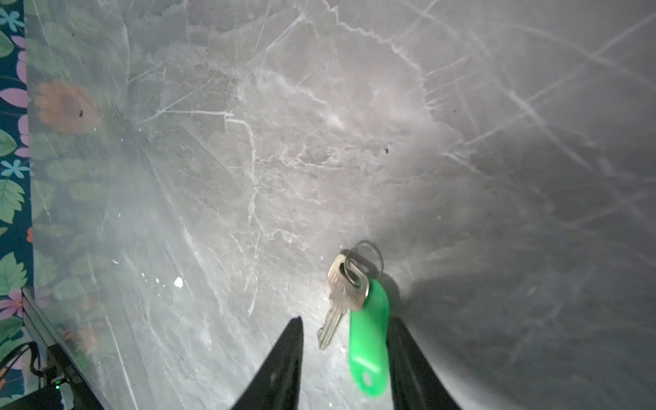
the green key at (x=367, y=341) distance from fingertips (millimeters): 19
